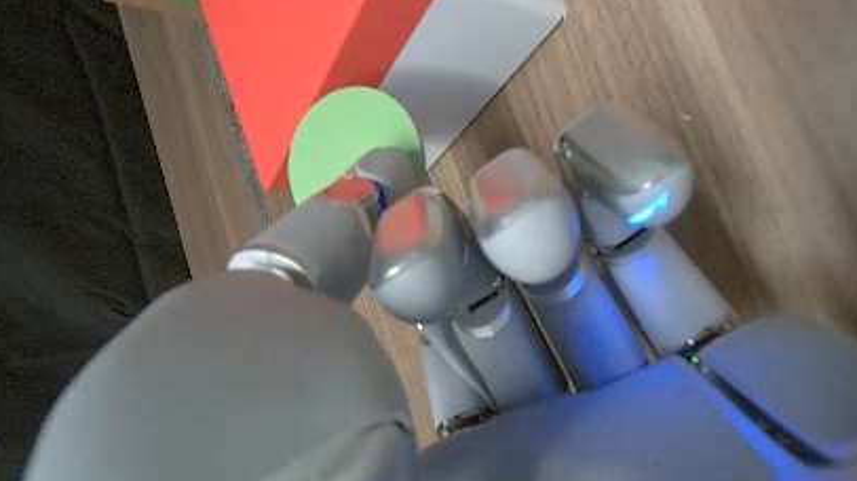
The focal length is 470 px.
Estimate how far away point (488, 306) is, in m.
0.099
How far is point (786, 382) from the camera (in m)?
0.070
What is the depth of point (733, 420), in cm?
6.8
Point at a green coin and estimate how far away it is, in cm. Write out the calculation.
Location: (357, 123)
Endpoints: (291, 152), (412, 124)
Apparent size = sqrt((412 - 291)^2 + (152 - 124)^2) = 124 px
Real size: about 3.3 cm
Depth = focal length * real size / apparent size = 470 * 3.3 / 124 = 12.5 cm
